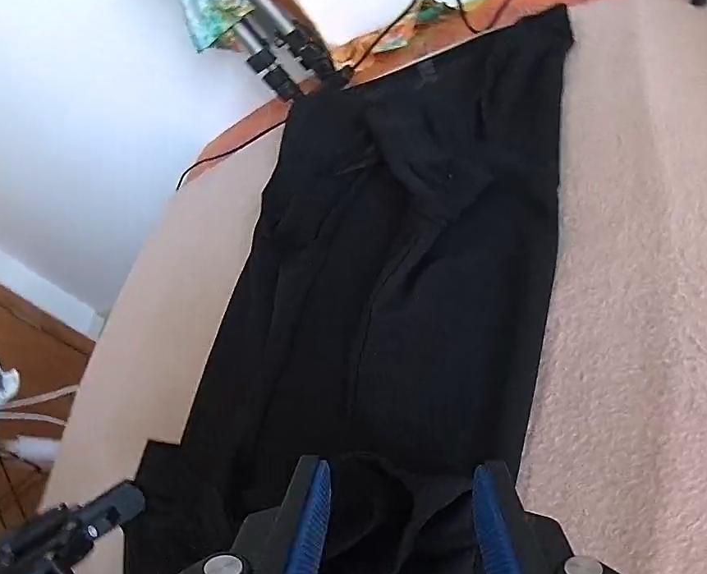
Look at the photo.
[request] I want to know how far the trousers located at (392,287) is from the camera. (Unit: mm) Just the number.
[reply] 248
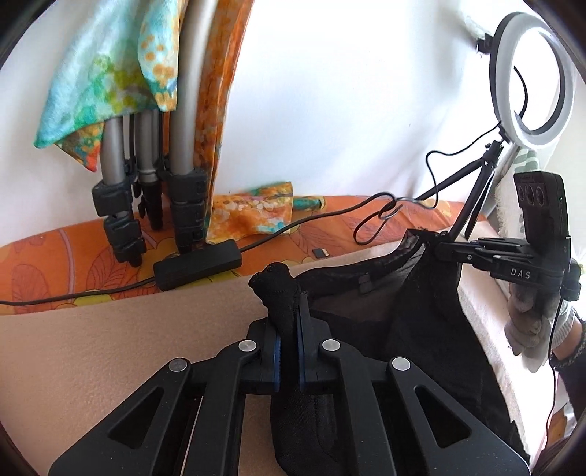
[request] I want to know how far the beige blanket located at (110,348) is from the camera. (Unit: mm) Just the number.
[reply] 95
